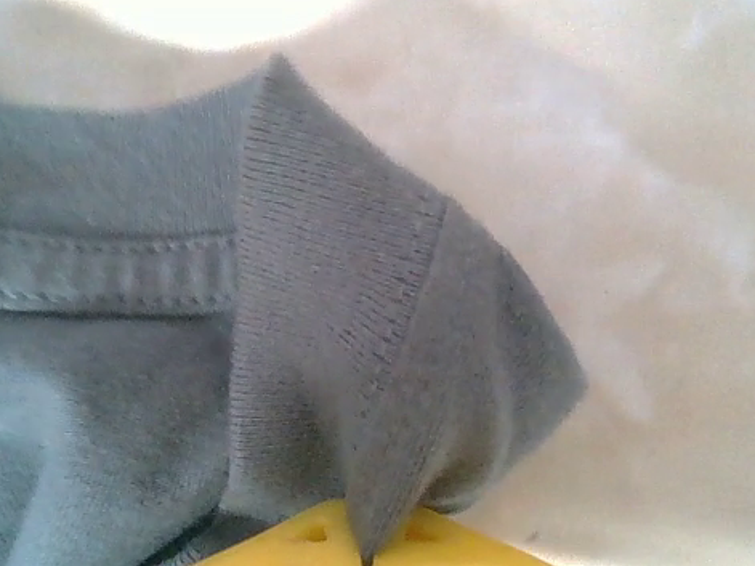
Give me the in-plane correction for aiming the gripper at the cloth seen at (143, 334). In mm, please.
Left by 37 mm, up by 20 mm
